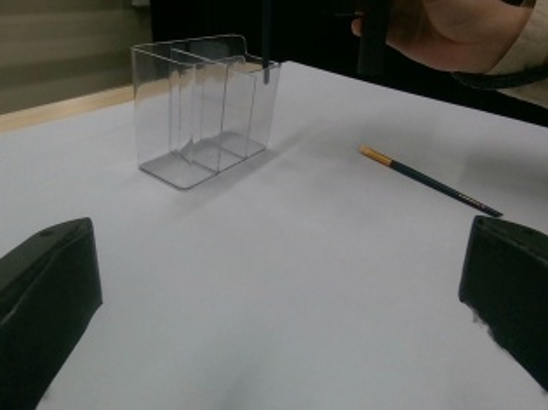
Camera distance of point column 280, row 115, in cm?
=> 48.3
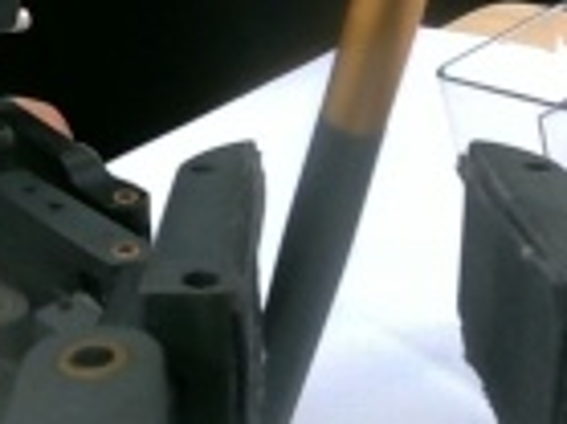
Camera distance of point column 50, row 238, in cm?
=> 16.6
